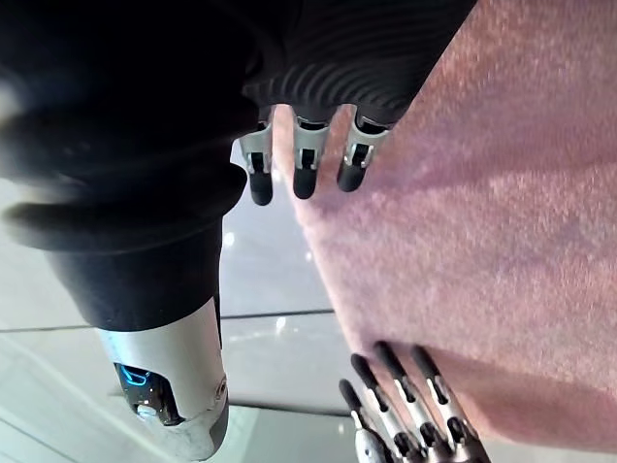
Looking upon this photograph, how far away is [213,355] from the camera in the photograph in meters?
0.10

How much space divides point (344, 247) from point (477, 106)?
0.14 m

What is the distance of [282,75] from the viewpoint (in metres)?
0.08

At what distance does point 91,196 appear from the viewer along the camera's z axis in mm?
49

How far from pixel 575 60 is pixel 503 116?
1.55 inches

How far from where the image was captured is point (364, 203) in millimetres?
233

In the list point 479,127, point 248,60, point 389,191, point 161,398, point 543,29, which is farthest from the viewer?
point 389,191

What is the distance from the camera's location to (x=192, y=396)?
99mm

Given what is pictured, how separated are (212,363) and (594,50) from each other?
23.3 cm

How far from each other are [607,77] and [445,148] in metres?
0.08

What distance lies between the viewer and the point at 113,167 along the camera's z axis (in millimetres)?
47

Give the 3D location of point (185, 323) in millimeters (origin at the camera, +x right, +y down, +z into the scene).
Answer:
(-35, 26, 81)

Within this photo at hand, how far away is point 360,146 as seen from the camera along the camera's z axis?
16.0 centimetres

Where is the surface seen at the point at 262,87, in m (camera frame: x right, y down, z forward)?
(-0.013, -0.040, 0.083)

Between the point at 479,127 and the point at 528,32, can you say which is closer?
the point at 528,32

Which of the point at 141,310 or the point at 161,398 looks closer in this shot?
the point at 141,310

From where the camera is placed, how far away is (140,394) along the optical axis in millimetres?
88

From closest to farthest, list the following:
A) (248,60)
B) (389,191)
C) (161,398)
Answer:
(248,60), (161,398), (389,191)

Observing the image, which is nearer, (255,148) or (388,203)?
(255,148)

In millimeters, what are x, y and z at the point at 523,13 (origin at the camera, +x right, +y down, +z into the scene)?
(108, -109, 151)

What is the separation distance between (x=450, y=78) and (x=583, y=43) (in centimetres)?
6.3

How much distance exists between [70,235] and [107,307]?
0.02 metres

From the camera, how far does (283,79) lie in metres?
0.08
